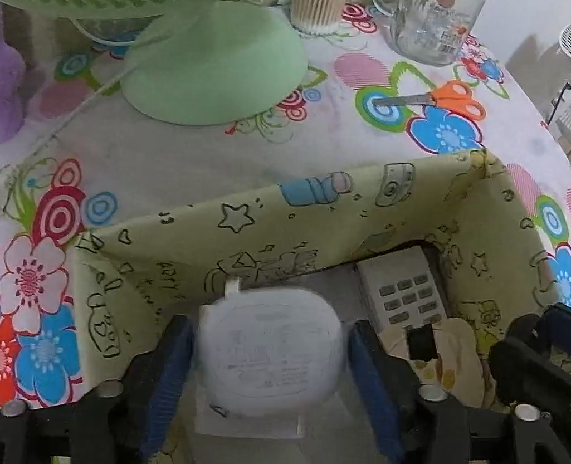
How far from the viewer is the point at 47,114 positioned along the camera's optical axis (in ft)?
0.824

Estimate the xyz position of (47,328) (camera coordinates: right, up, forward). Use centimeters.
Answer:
(-15.9, -6.5, 18.2)

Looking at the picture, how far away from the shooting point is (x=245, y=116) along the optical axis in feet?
0.848

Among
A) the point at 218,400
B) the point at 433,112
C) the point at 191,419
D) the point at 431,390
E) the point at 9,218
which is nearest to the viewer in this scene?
the point at 431,390

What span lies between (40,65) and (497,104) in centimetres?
51.1

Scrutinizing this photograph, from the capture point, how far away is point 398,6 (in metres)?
0.283

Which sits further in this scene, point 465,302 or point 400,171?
point 465,302

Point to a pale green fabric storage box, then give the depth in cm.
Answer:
(320, 203), 12.9 cm

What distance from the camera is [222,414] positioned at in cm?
11.9

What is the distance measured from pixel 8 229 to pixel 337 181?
9.87 inches

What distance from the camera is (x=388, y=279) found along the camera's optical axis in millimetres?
187

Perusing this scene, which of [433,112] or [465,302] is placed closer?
[465,302]

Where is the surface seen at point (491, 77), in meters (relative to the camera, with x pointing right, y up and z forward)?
(0.248, 0.183, 0.324)

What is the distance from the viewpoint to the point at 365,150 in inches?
10.10

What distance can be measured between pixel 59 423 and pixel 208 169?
0.656ft

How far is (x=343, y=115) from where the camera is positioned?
0.269 metres

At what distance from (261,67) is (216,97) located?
0.048 m

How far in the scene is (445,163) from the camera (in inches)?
5.33
